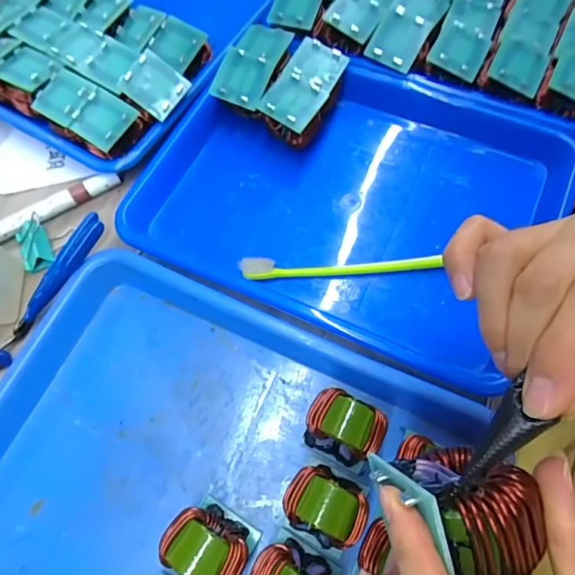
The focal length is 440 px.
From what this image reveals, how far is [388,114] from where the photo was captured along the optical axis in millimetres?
427

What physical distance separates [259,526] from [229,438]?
0.060 meters

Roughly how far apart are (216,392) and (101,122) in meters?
0.245

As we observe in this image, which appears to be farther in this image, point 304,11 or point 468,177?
point 304,11

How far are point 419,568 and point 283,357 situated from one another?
20.9cm

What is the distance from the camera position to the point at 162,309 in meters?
0.344

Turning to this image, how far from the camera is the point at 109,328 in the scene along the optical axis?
0.340m

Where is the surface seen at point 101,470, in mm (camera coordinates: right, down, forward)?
(-130, 128, 304)

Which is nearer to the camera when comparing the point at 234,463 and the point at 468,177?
the point at 234,463

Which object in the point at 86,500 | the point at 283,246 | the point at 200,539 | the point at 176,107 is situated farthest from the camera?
the point at 176,107

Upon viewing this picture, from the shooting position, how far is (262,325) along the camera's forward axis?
31.1 cm

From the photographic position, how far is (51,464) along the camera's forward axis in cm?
30.5

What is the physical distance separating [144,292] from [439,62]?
0.325 meters

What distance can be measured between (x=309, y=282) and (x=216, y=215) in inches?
4.03

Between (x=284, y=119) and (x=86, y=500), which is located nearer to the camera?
(x=86, y=500)

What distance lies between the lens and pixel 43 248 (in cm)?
37.3

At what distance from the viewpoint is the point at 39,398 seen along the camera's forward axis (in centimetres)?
31.9

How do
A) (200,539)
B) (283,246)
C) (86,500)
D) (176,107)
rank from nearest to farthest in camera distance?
(200,539), (86,500), (283,246), (176,107)

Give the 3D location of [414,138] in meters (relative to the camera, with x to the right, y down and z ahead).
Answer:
(0.118, -0.138, 0.417)

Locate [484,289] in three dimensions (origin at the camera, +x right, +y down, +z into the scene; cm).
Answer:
(6.8, 0.1, 15.1)

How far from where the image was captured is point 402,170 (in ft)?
1.321

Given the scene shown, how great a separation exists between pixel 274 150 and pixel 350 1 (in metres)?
0.161

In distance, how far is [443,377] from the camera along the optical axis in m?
0.296
